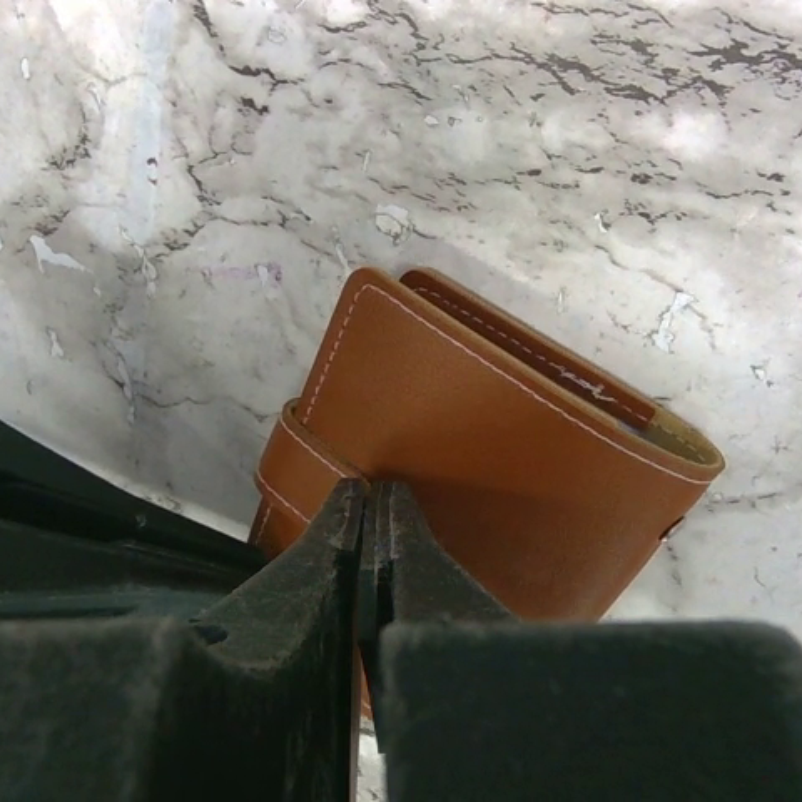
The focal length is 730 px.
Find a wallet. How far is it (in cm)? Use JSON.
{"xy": [555, 472], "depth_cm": 13.6}
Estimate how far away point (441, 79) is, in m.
0.136
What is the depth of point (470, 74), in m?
0.134
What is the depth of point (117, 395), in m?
0.199
